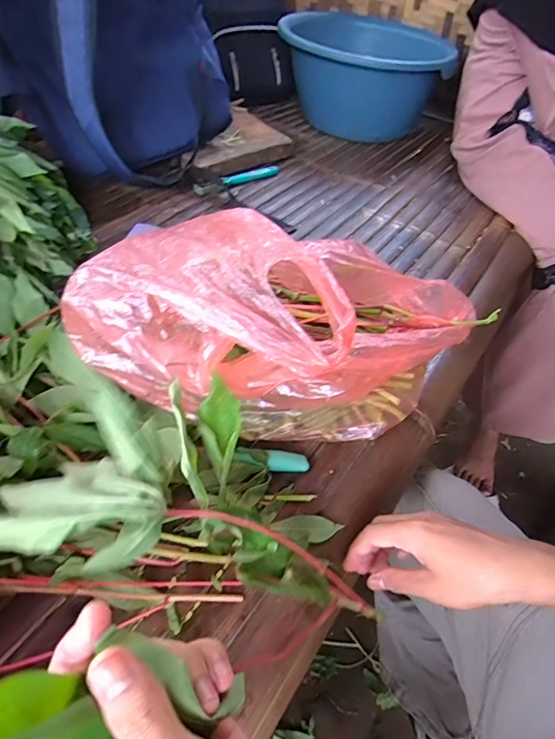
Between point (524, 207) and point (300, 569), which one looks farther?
point (524, 207)

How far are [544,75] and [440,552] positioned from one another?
75.8cm

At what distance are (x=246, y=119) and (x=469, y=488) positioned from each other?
0.815 metres

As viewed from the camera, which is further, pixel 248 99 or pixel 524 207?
pixel 248 99

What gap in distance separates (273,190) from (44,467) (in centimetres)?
60.7

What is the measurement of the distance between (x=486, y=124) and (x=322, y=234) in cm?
38.4

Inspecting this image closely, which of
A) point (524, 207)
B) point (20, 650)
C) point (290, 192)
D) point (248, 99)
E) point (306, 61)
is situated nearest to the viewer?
point (20, 650)

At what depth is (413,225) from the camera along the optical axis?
2.520ft

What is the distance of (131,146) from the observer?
0.802 m

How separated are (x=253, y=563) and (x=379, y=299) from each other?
0.285 m

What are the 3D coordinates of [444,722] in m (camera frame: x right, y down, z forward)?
(0.217, 0.457, 0.550)

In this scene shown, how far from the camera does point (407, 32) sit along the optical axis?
0.989 metres

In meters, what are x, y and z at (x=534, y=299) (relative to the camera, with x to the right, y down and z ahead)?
(0.478, -0.130, 0.768)

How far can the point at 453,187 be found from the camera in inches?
33.82

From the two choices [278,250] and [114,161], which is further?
[114,161]

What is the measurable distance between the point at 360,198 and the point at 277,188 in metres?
0.157

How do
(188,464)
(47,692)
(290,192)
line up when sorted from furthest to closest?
(290,192) > (188,464) > (47,692)

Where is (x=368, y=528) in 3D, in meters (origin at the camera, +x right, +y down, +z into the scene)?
(0.081, 0.140, 0.382)

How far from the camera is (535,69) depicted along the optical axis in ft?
2.217

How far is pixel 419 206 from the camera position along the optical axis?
0.817 metres

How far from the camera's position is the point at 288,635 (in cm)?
36.4

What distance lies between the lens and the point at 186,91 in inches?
31.32

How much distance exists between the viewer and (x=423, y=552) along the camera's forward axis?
0.343 m
